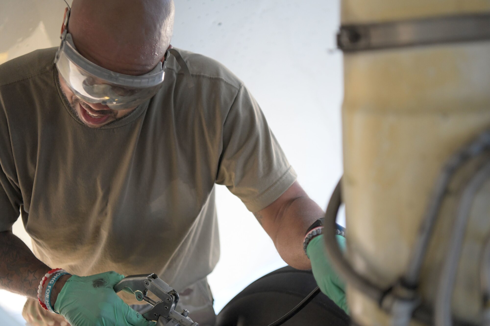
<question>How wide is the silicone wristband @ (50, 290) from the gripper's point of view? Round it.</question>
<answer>1 cm</answer>
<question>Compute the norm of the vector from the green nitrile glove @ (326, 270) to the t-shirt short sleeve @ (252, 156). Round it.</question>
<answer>35 cm</answer>
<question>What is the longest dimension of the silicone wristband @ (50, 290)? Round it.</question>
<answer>7 cm</answer>
